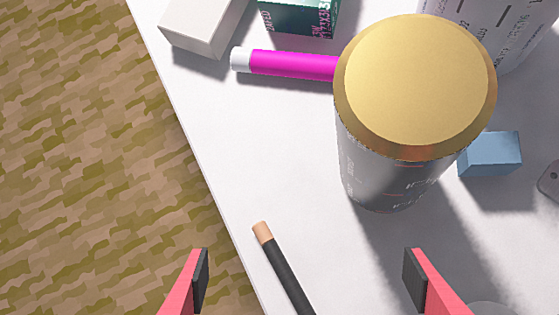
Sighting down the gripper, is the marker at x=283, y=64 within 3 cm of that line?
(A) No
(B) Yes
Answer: A
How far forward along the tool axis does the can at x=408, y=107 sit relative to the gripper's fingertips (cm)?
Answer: 0.8 cm.
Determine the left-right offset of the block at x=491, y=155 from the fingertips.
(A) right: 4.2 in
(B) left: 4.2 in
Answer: A
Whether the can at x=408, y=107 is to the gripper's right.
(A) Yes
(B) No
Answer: A
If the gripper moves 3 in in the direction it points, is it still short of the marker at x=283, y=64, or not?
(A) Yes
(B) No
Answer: A
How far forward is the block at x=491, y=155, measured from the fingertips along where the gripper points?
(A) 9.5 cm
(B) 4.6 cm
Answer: A
